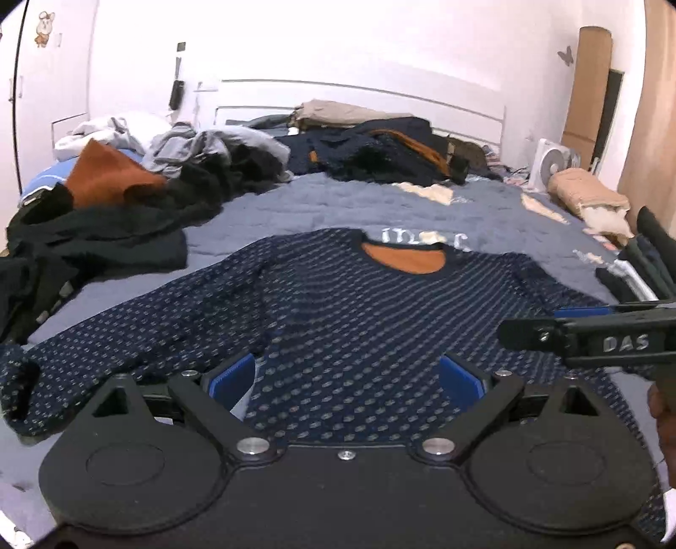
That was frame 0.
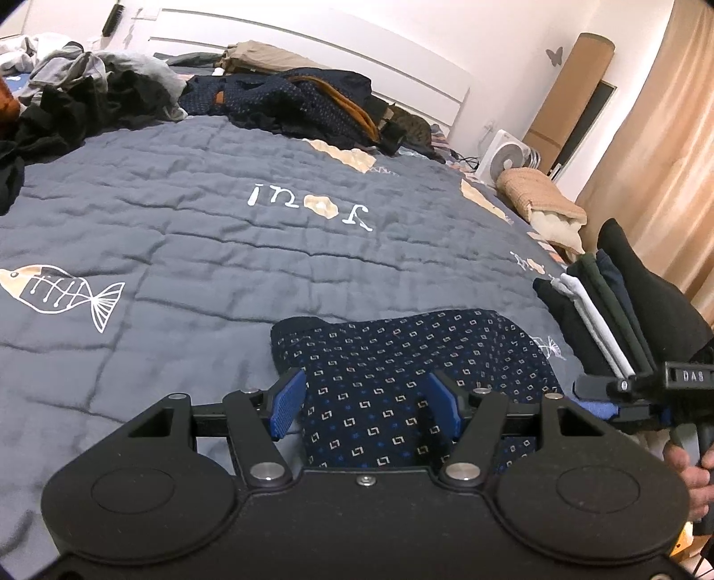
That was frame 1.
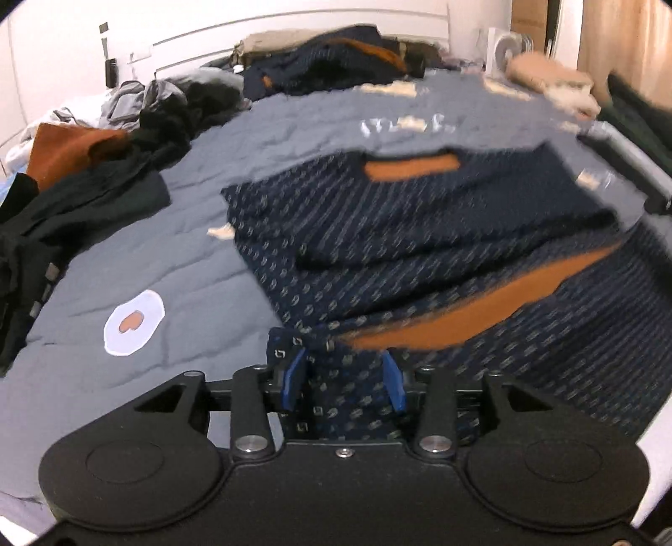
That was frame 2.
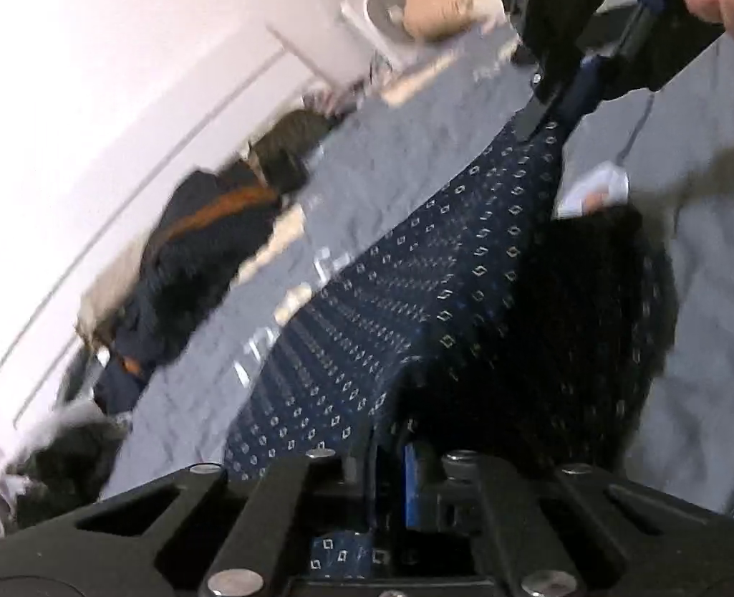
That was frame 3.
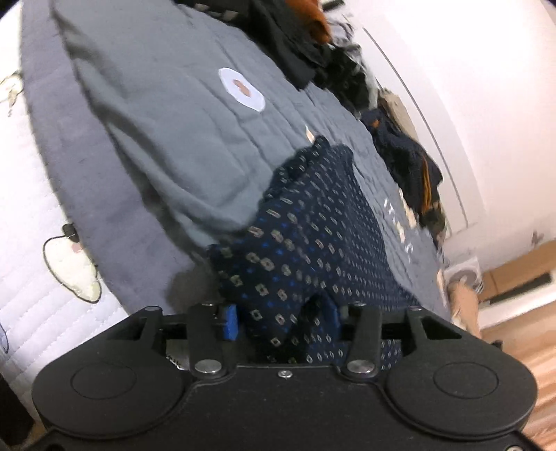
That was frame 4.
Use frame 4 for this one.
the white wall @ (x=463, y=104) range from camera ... 140.4 cm
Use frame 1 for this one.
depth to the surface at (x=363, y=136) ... 88.8 cm
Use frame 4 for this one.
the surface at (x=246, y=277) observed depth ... 13.8 cm
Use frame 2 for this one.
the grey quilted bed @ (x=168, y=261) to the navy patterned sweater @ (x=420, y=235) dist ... 24.3 cm
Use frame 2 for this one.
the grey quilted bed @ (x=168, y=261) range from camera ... 28.1 cm
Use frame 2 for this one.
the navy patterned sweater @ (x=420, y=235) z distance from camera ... 25.7 cm
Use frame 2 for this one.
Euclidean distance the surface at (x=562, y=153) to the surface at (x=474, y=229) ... 44.1 cm
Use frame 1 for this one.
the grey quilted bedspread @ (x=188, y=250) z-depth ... 29.6 cm
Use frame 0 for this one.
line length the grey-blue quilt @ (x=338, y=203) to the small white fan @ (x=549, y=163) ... 161.7 cm
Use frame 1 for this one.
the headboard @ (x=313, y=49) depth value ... 129.5 cm
